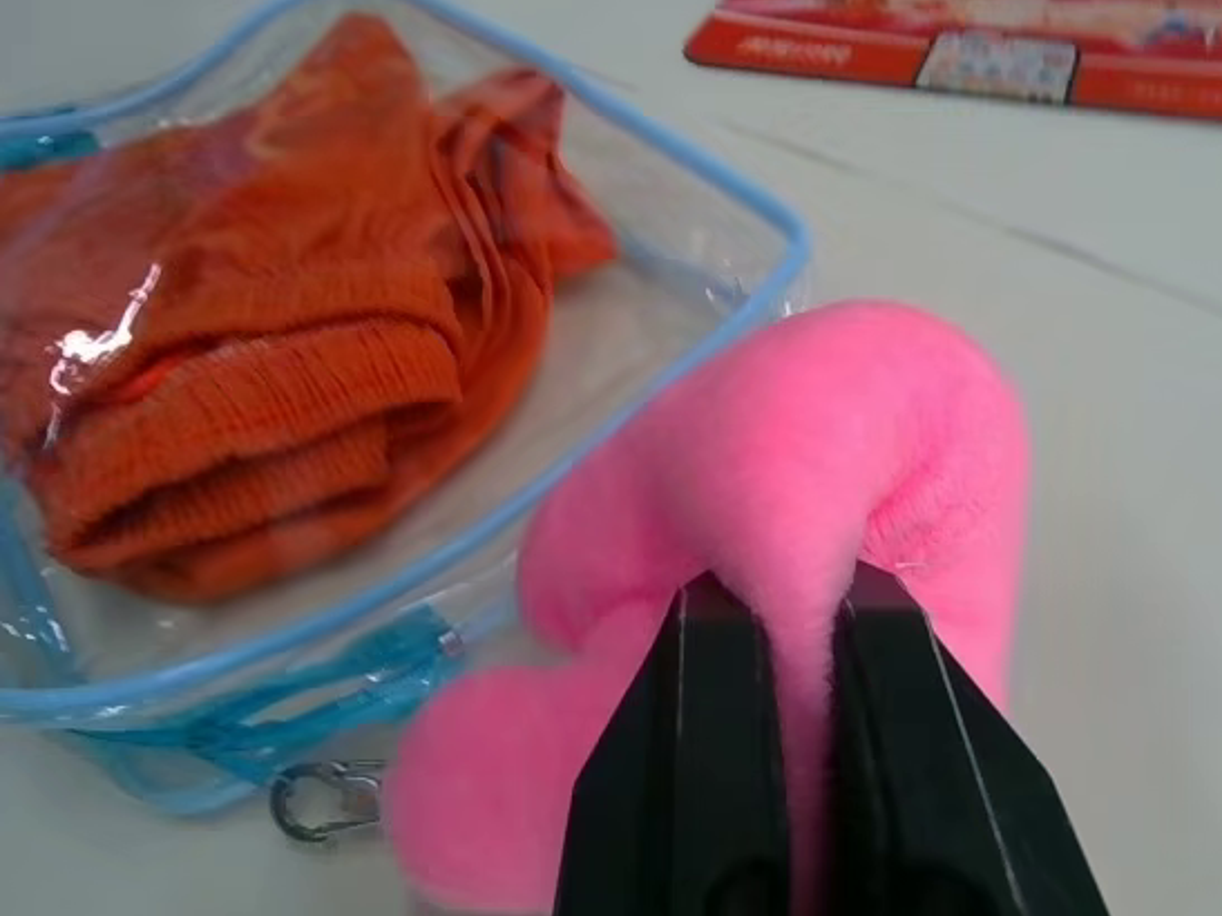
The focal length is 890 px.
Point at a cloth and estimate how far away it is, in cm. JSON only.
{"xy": [275, 309], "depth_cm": 19.2}
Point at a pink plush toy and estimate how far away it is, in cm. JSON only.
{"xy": [856, 432], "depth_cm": 8.8}
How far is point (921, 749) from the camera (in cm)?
6.3
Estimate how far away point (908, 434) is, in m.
0.10
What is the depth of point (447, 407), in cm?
20.9
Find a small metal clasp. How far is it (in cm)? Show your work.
Pixel: (340, 778)
Edge pixels: (326, 762), (326, 841)
Apparent size = 841 - 762 = 79 px
Physical size ≈ 1.5 cm
Depth = focal length × physical size / apparent size = 890 × 1.5 / 79 = 16.9 cm
